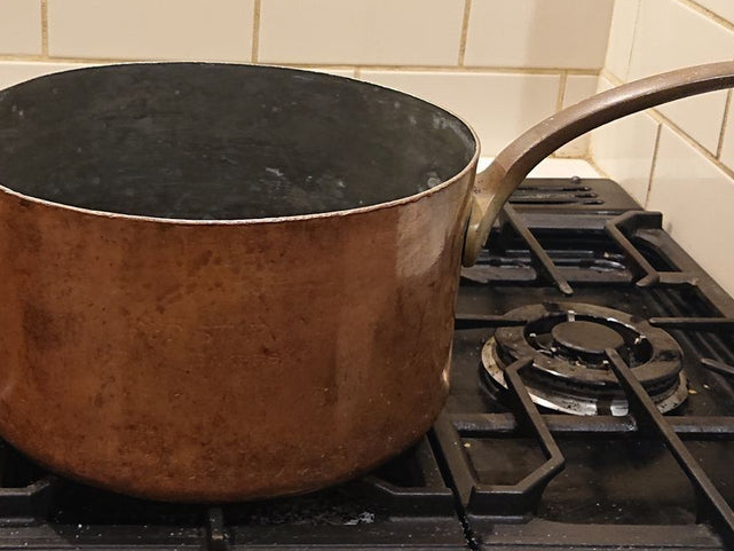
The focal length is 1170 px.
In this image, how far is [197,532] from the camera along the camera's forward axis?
0.65m

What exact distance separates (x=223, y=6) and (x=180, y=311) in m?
0.63

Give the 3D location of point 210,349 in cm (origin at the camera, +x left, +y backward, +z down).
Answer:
(8, -58, 4)

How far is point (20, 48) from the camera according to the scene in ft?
3.67

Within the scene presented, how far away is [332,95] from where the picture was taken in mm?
807

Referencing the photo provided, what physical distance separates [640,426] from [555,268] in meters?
0.25

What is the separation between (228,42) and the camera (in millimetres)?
1148

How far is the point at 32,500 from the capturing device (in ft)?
2.08

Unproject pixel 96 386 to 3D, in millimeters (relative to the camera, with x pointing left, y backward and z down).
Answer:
(138, -594, 57)

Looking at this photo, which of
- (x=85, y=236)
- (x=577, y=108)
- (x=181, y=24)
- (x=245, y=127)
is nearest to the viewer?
(x=85, y=236)

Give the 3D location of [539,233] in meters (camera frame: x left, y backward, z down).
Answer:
(-0.15, -1.05, -0.04)

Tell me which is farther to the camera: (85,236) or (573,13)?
(573,13)

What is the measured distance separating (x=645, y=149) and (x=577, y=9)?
0.16m

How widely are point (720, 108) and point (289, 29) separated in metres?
0.41

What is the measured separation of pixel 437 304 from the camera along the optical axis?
2.15ft

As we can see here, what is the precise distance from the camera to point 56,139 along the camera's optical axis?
79cm

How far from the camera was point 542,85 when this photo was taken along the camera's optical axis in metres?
1.22

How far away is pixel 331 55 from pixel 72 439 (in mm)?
647

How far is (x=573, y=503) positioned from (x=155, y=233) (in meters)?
0.32

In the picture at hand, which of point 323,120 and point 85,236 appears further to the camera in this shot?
point 323,120

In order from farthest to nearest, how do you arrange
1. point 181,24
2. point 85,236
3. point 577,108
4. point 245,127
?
1. point 181,24
2. point 245,127
3. point 577,108
4. point 85,236

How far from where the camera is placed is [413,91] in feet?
3.92

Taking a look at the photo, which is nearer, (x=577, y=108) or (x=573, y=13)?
(x=577, y=108)
